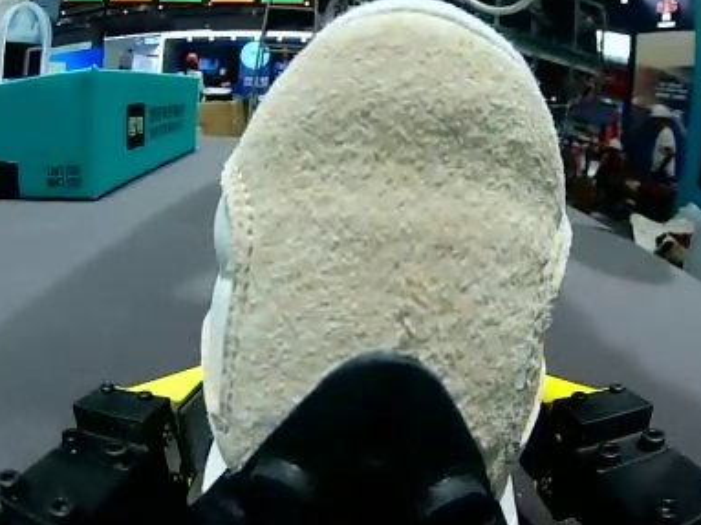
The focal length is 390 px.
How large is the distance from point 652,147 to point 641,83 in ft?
2.17

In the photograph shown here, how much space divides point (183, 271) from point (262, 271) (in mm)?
201

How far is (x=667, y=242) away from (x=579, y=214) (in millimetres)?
1673

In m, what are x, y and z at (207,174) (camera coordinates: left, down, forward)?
(0.196, -0.116, 0.494)

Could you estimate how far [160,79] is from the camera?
45.8 cm

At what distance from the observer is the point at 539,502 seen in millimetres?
99

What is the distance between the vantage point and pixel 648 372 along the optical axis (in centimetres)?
15.6

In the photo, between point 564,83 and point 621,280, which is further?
point 564,83

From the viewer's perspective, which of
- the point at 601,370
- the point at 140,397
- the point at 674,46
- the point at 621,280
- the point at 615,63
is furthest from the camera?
the point at 615,63

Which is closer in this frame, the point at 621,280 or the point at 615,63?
the point at 621,280

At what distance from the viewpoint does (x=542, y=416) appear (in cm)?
8.0

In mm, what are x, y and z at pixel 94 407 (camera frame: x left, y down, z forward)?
(57, 33, 68)

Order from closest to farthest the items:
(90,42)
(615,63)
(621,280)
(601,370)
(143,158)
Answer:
(601,370) → (621,280) → (143,158) → (615,63) → (90,42)

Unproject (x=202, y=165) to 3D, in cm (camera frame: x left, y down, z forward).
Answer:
(22.7, -14.3, 54.7)

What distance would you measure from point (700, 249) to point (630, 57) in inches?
129.61

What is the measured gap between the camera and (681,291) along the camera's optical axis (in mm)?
247

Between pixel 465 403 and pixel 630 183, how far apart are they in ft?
13.42

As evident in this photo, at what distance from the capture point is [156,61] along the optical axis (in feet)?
14.01

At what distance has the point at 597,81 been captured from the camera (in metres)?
2.28

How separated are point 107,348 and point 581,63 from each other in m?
3.07

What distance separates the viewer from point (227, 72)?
13.777ft

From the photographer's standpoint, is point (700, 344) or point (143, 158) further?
point (143, 158)

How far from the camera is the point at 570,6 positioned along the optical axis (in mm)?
1990
